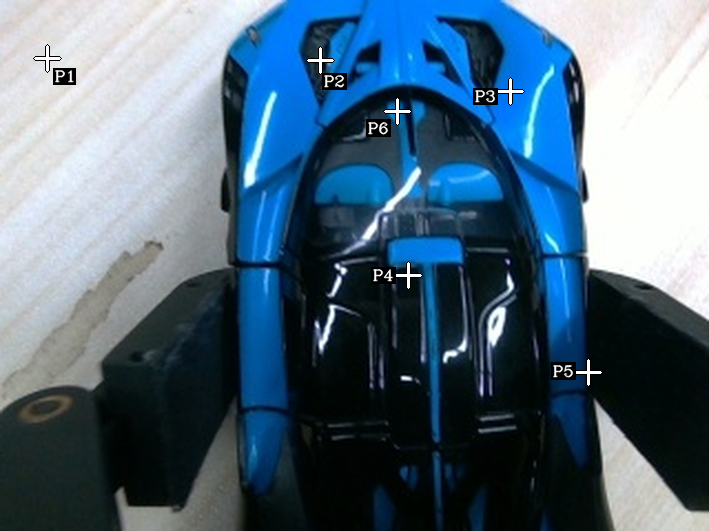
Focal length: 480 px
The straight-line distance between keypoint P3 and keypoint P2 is 3.2 centimeters.
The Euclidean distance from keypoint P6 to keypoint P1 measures 8.8 centimeters.
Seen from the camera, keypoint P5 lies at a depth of 7.6 centimeters.
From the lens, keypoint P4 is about 7.0 centimeters away.
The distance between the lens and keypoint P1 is 11.2 centimeters.
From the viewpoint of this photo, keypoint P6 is 7.8 centimeters away.
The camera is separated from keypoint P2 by 8.1 centimeters.
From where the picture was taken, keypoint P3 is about 7.8 centimeters away.
